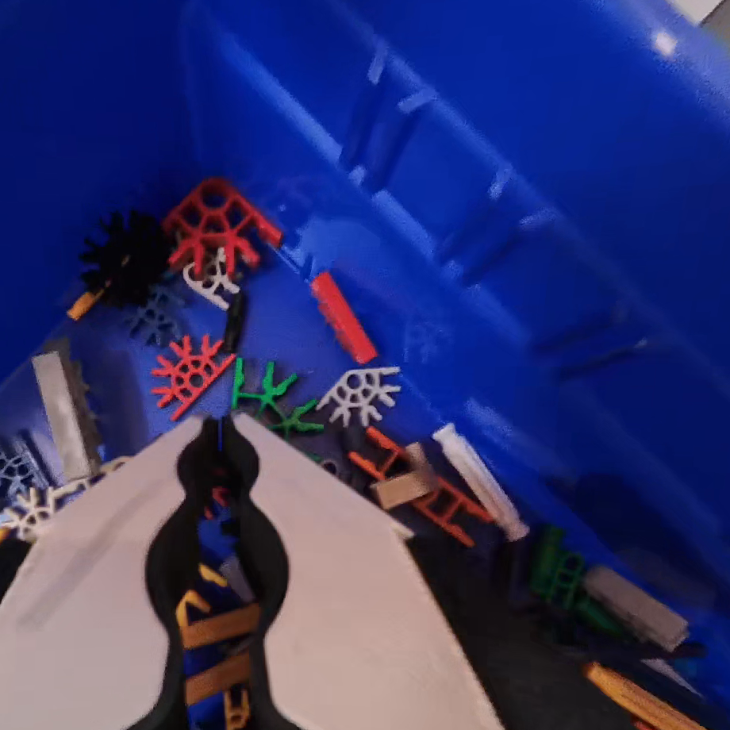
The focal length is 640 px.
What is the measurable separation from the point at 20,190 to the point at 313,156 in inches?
2.11

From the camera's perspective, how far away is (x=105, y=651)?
0.067 m

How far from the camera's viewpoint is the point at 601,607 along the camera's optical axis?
0.533 ft

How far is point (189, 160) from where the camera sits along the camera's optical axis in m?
0.155

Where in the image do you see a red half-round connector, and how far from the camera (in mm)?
[191, 372], 155 mm

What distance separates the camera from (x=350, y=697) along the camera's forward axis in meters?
0.067

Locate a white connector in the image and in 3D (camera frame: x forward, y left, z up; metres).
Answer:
[360, 394], at (0.162, 0.003, -0.009)

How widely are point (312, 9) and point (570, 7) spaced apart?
0.129 feet

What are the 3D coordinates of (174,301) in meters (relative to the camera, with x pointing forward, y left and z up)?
(0.161, 0.050, 0.015)

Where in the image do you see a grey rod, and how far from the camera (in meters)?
(66, 417), 0.130 meters

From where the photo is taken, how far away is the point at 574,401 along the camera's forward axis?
0.125m

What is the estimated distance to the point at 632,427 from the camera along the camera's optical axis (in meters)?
0.120

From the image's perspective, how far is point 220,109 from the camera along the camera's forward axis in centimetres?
13.7

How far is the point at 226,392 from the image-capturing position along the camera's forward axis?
0.159 m

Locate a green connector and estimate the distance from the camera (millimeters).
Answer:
(270, 397), 157 millimeters

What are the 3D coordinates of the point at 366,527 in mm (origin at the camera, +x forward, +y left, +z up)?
(97, 1, -25)
